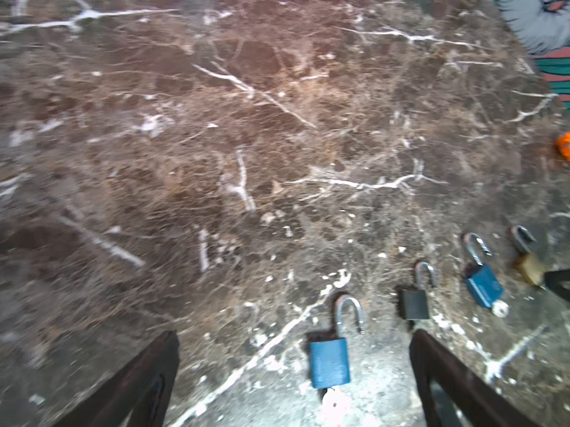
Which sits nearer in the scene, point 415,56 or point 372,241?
point 372,241

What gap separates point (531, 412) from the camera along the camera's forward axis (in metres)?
0.256

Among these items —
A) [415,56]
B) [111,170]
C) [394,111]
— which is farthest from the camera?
[415,56]

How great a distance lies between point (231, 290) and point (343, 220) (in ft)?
0.463

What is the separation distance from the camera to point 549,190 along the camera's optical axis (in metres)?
0.360

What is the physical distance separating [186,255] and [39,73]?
9.64 inches

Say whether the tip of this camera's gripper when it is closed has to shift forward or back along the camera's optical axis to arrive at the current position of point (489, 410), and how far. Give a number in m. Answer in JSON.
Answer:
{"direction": "back", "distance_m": 0.038}

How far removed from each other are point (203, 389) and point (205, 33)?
38.3 centimetres

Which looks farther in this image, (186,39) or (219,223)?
(186,39)

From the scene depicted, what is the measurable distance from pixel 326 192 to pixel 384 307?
0.441 ft

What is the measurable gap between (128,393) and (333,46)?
42.4 centimetres

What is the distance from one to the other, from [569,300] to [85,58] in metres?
0.570

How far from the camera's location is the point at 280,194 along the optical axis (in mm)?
272

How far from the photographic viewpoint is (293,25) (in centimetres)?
35.4

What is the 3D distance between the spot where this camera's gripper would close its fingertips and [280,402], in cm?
16.1

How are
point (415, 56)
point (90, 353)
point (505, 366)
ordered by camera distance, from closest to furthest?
point (90, 353) → point (505, 366) → point (415, 56)

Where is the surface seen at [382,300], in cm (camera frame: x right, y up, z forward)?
(10.6, -8.8, 26.0)

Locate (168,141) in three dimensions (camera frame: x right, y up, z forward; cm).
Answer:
(-12.7, 7.4, 26.4)

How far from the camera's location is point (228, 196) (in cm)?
26.0

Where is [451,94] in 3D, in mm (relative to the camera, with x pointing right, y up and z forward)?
(274, 183, 381)

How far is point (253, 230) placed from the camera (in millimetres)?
255

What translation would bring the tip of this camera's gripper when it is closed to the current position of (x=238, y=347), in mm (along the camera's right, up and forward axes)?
(-44, -65, 126)

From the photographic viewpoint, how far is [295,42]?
0.345m

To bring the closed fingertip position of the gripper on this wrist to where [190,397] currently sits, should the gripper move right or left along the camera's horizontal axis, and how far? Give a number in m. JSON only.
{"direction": "left", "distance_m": 0.080}

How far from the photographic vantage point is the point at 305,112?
1.023 feet

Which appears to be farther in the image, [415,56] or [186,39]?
[415,56]

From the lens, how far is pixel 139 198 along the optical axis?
0.794 ft
